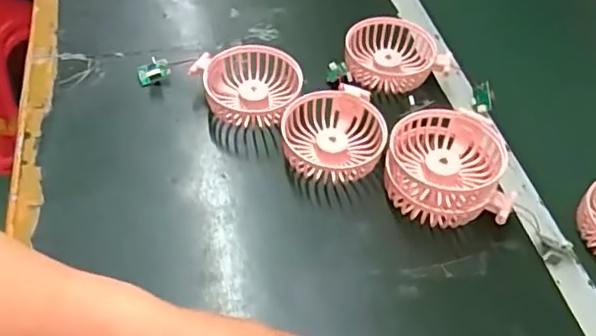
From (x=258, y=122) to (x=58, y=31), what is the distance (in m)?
0.243

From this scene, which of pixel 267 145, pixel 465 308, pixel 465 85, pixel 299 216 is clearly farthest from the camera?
pixel 465 85

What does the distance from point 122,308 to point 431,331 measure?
0.710ft

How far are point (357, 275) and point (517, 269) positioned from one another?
125mm

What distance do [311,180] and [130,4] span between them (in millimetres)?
293

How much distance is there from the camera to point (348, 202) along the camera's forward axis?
457 millimetres

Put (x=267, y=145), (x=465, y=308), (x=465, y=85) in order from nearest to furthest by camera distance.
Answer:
(x=465, y=308) → (x=267, y=145) → (x=465, y=85)

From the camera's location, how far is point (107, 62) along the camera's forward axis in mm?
546

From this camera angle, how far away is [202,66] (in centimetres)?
50.1

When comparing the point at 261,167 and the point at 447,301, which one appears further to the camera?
the point at 261,167

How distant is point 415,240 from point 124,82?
31.8 cm

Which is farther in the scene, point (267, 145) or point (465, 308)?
point (267, 145)

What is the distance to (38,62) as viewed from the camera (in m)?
0.532

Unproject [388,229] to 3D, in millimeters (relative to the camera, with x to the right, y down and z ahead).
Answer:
(73, 50, 440)

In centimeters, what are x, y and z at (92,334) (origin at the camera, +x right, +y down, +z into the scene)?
(-10.2, 8.3, 27.2)

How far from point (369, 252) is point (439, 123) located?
4.92 inches

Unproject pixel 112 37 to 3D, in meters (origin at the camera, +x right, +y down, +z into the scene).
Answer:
(-0.189, -0.134, 0.559)

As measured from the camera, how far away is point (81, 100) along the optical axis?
523 mm

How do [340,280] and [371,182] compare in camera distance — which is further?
[371,182]

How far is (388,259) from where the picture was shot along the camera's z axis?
0.421m

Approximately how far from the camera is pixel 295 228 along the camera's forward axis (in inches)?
17.11

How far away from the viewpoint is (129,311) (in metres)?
0.277

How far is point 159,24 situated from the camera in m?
0.578
